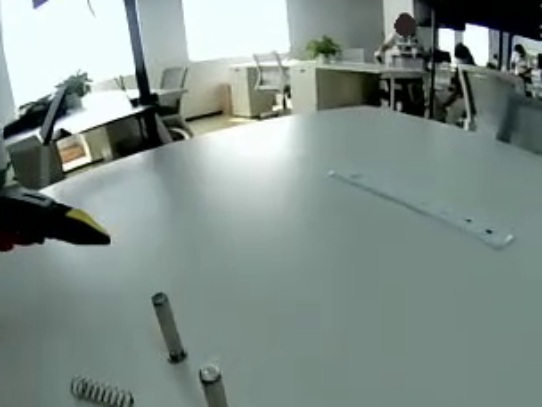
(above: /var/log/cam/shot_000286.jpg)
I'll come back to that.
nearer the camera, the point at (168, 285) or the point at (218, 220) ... the point at (168, 285)
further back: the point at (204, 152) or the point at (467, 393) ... the point at (204, 152)
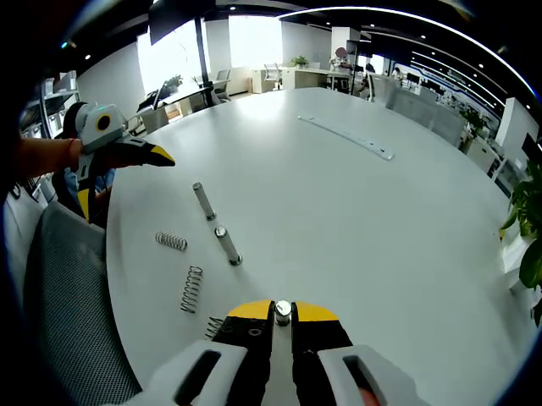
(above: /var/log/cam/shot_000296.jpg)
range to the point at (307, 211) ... 242 millimetres
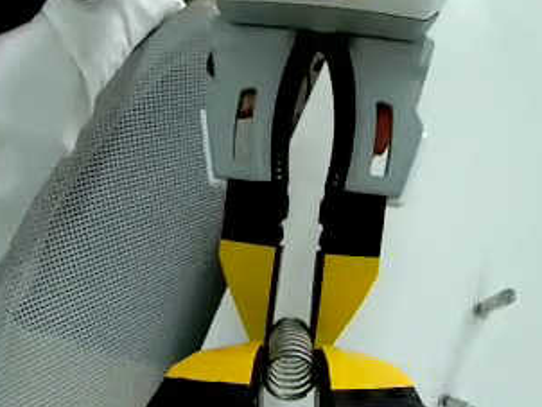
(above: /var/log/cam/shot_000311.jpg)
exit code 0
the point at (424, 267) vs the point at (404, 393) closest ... the point at (404, 393)
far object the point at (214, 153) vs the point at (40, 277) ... the point at (40, 277)
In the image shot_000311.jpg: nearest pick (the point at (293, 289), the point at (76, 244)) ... the point at (76, 244)
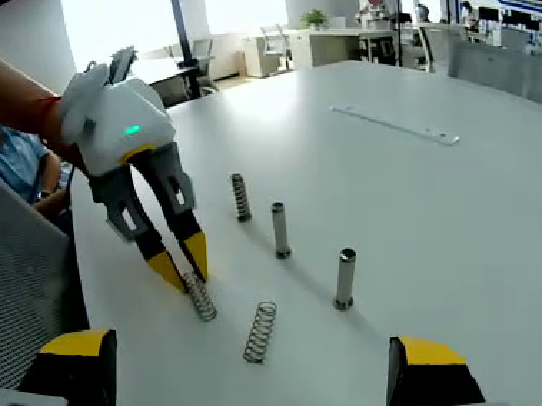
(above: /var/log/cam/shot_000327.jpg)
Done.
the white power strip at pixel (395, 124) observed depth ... 547 millimetres
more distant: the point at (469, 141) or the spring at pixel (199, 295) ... the point at (469, 141)
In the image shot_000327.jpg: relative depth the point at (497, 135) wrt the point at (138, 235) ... 240 millimetres
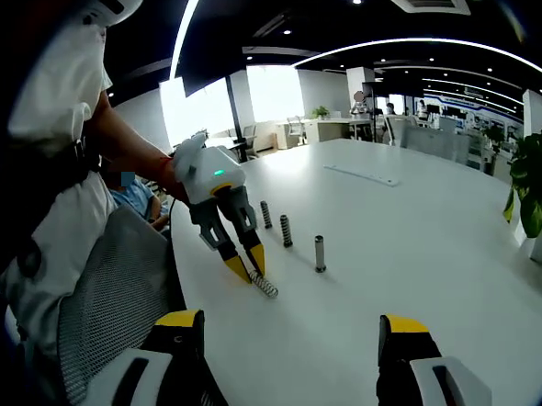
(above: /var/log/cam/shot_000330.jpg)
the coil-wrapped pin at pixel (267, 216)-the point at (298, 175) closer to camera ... the coil-wrapped pin at pixel (267, 216)
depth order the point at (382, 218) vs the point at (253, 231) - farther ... the point at (382, 218)
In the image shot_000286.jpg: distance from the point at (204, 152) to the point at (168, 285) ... 461 millimetres
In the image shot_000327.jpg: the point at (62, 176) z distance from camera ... 934 millimetres
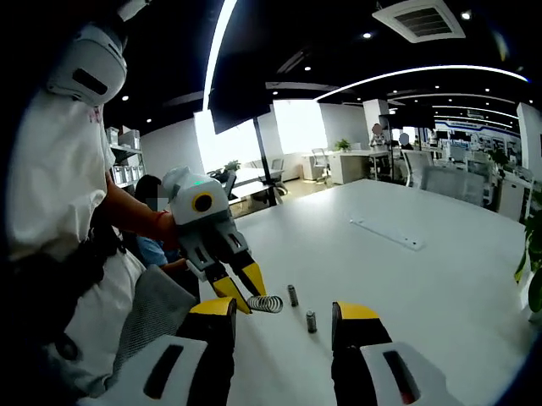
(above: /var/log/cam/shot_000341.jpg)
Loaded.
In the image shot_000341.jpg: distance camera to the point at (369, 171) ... 4075 millimetres
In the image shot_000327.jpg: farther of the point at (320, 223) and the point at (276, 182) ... the point at (276, 182)
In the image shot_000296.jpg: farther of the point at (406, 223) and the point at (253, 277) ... the point at (406, 223)
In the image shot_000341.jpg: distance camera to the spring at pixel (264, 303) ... 158 millimetres
